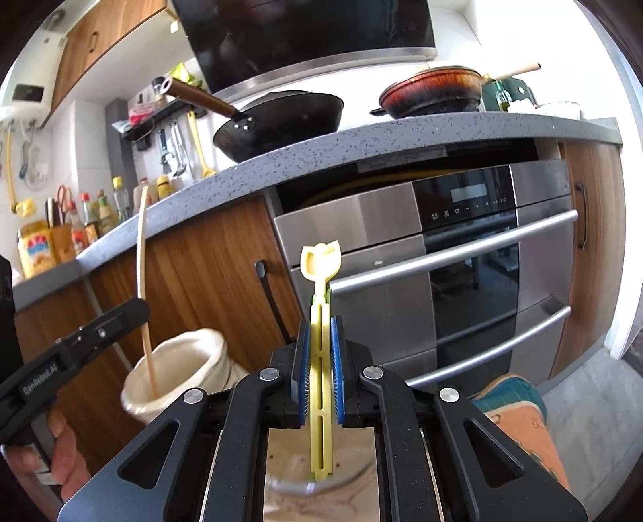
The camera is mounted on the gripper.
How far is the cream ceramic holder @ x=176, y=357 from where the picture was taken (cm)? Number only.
15.1

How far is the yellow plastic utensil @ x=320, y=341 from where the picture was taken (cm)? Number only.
11.6

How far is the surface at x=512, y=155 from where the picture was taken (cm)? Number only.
35.2

